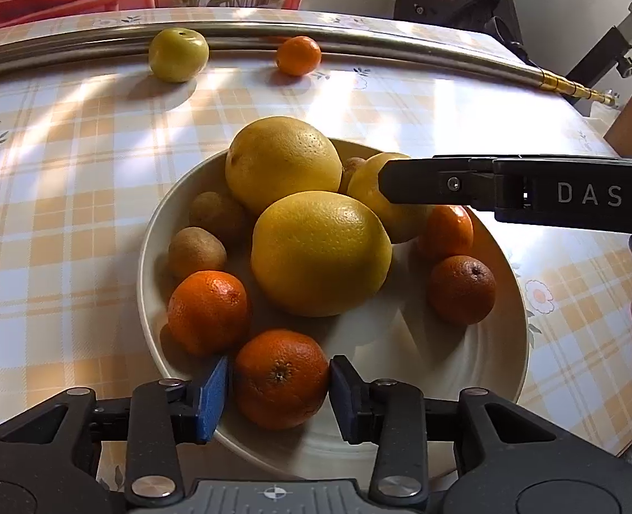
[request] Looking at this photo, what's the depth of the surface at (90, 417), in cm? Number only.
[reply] 8
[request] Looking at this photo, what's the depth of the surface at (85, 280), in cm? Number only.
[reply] 18
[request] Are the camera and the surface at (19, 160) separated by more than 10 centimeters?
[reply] yes
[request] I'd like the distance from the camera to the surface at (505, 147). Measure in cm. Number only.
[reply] 36
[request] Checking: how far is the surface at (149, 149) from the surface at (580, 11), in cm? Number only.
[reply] 141
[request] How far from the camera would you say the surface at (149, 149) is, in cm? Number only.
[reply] 25
